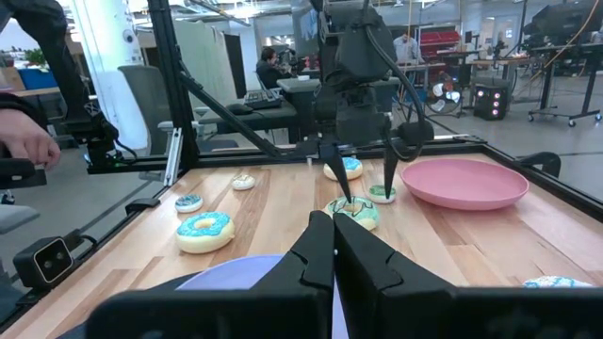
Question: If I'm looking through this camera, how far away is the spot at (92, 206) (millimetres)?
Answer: The depth is 2201mm.

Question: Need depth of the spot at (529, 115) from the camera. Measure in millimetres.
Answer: Approximately 3935mm.

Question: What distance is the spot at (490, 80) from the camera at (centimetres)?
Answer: Roughly 374.4cm.

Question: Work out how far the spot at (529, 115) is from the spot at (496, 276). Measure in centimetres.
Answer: That's roughly 458.8cm.

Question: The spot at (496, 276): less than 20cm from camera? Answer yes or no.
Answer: no

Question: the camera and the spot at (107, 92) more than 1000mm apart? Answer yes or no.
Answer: yes

